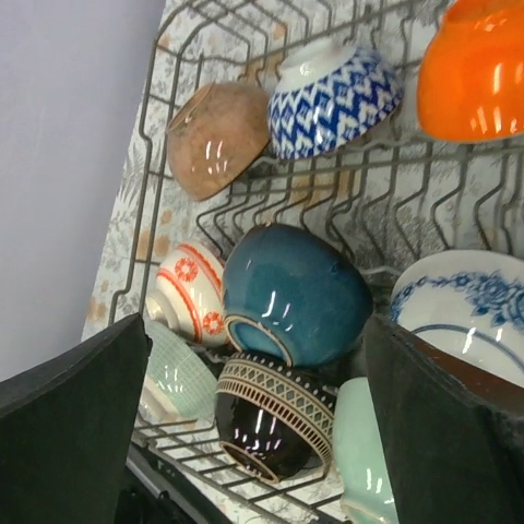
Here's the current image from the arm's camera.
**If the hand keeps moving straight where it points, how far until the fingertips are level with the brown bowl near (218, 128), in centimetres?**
around 27.8 centimetres

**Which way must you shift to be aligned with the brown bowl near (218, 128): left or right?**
left

